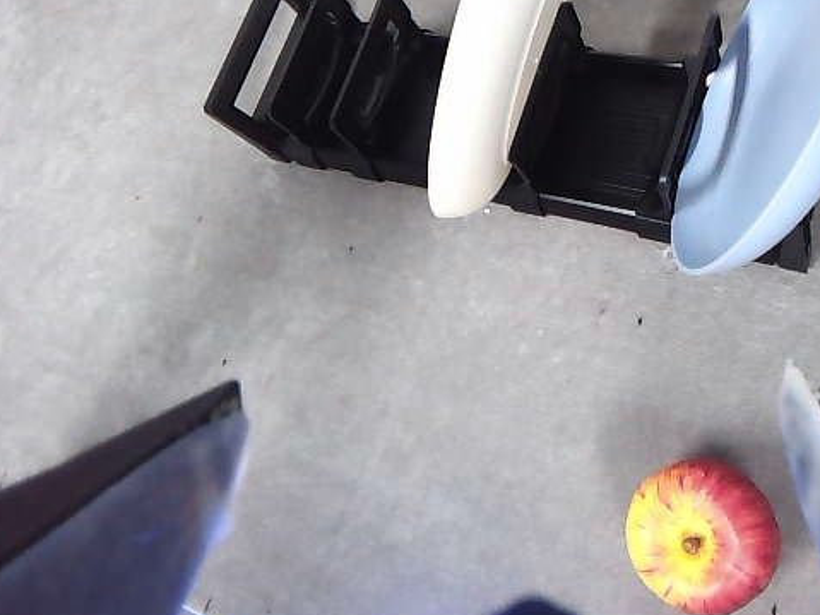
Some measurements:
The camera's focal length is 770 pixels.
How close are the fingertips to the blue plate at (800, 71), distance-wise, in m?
0.321 m

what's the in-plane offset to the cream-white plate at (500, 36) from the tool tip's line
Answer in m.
0.009 m to the left and 0.039 m up

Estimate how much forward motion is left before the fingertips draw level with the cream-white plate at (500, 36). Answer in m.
0.239 m

